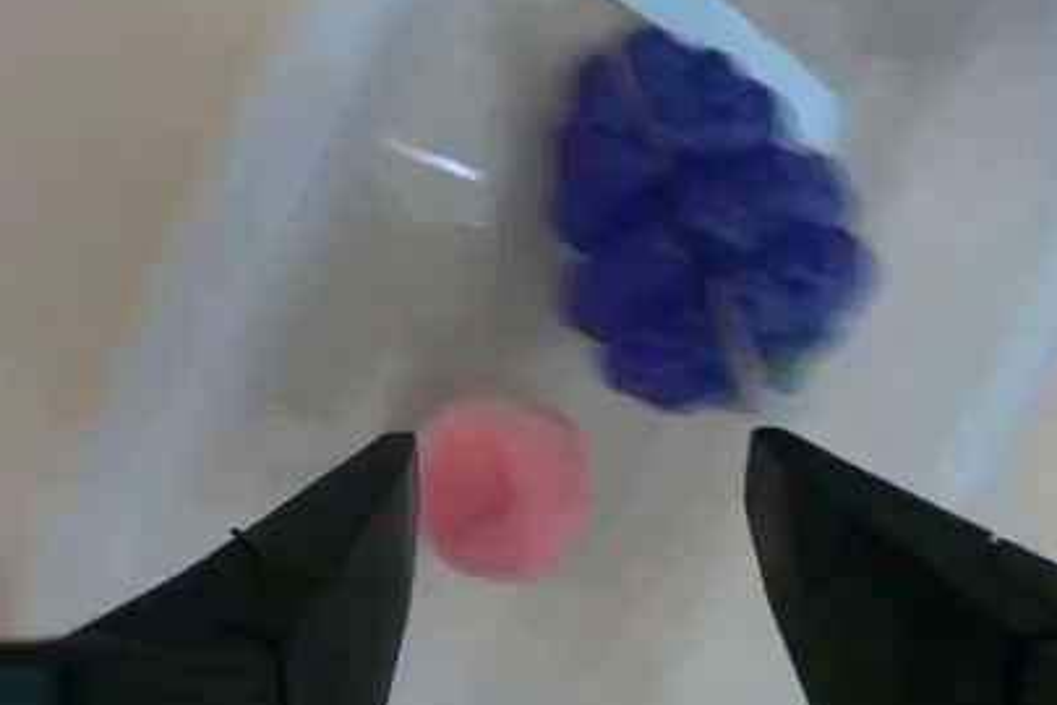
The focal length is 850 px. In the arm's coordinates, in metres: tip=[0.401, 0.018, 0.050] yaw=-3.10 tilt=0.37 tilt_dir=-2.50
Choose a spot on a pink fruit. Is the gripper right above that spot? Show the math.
Pink fruit: at (502, 489)
Where the gripper would land: (463, 373)
Offset right in the picture ≈ 0.004 m
Offset up in the picture ≈ -0.020 m
Picture right, in the arm's axes = (cos(yaw), sin(yaw)) = (cos(-3.10), sin(-3.10)) = (-0.999, -0.042)
Picture up, in the arm's axes = (-sin(yaw), cos(yaw)) = (0.042, -0.999)
Move = offset right × picture right + offset up × picture up = 0.004 × (-0.999, -0.042) + (-0.020) × (0.042, -0.999) = (-0.005, 0.020) m
Goal = tip + move = (0.401, 0.018) + (-0.005, 0.020) = (0.396, 0.038) m
Distance to move = √((-0.005)² + 0.020²) = 0.021 m
Lined up (within 0.02 m)? 0.021 ≥ 0.02, so no
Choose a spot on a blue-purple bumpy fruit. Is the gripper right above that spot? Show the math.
Blue-purple bumpy fruit: at (711, 218)
Where the gripper would land: (463, 373)
Offset right in the picture ≈ 0.026 m
Offset up in the picture ≈ 0.031 m
Picture right, in the arm's axes = (cos(yaw), sin(yaw)) = (cos(-3.10), sin(-3.10)) = (-0.999, -0.042)
Picture up, in the arm's axes = (-sin(yaw), cos(yaw)) = (0.042, -0.999)
Move = offset right × picture right + offset up × picture up = 0.026 × (-0.999, -0.042) + 0.031 × (0.042, -0.999) = (-0.025, -0.032) m
Goal = tip + move = (0.401, 0.018) + (-0.025, -0.032) = (0.376, -0.014) m
Distance to move = √((-0.025)² + (-0.032)²) = 0.041 m
Lined up (within 0.02 m)? 0.041 ≥ 0.02, so no
